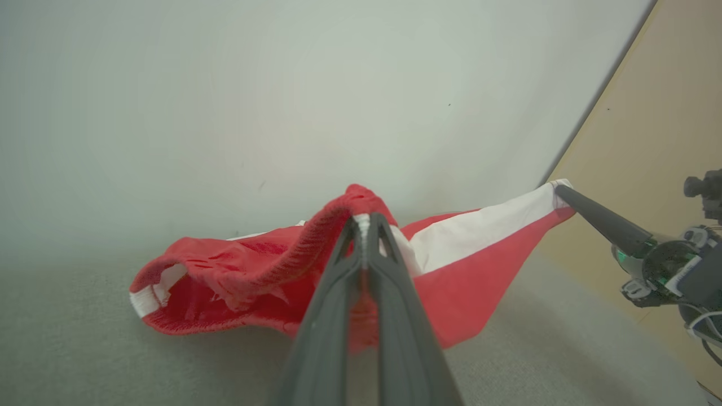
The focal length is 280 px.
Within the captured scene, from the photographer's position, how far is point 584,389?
300 mm

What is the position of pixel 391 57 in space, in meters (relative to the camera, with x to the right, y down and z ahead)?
(0.050, -0.261, 0.446)

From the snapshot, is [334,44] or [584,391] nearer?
[584,391]

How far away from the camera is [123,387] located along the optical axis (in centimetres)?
15.8

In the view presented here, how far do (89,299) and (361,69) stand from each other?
1.401ft

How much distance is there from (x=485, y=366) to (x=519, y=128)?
75.4cm

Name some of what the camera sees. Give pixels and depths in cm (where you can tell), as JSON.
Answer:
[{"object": "garment", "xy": [468, 282]}, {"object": "tan floor", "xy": [665, 113]}, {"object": "table", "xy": [85, 350], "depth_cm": 16.9}]

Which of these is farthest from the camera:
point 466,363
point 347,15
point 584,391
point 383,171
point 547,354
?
point 383,171

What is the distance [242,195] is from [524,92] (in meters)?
0.74

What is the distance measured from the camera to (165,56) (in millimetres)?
282

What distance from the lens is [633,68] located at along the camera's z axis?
2.611 ft

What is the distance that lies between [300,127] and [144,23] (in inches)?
8.17

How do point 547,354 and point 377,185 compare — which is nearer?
point 547,354

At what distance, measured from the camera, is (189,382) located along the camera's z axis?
17.4 cm

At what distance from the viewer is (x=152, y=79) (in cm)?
28.5

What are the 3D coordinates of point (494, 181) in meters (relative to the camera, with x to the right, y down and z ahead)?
(0.440, -0.112, 0.891)

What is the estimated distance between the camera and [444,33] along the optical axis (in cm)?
48.2

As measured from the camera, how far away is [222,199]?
400 mm
